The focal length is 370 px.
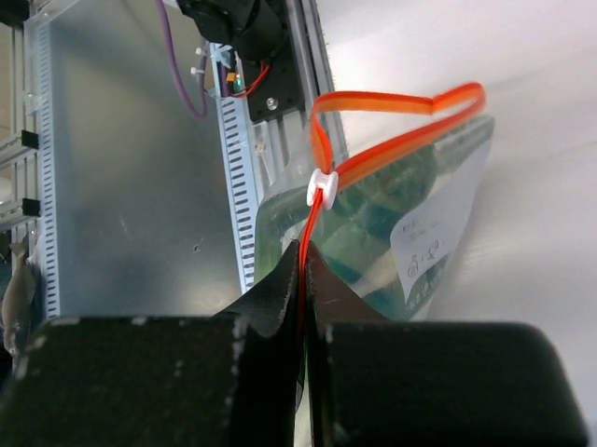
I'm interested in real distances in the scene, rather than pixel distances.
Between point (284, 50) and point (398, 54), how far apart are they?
137 mm

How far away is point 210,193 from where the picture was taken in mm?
468

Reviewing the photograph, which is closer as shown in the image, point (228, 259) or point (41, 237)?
point (228, 259)

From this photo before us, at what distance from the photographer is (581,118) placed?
0.313m

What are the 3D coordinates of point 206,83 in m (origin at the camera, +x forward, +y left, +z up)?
(0.495, 0.131, 0.195)

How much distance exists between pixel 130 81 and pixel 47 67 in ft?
0.760

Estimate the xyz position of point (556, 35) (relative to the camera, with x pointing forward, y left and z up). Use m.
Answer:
(0.329, -0.231, 0.173)

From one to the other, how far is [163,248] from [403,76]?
364 millimetres

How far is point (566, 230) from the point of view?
1.011 feet

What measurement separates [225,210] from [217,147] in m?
0.085

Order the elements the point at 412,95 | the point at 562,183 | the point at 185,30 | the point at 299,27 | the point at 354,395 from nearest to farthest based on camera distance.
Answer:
the point at 354,395
the point at 562,183
the point at 412,95
the point at 299,27
the point at 185,30

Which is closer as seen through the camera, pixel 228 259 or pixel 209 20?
pixel 209 20

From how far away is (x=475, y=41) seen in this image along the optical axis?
1.172 ft

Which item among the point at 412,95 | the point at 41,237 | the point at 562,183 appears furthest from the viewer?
the point at 41,237

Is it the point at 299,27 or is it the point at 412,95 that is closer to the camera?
the point at 412,95

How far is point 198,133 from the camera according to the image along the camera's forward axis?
0.488 meters

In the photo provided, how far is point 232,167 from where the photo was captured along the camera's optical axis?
0.459 metres

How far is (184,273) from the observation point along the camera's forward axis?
470 mm

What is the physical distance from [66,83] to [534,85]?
0.700 metres

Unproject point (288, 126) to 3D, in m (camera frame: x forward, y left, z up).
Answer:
(0.432, 0.017, 0.118)

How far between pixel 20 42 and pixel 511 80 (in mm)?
862

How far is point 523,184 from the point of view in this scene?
325 mm

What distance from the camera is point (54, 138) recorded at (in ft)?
2.042
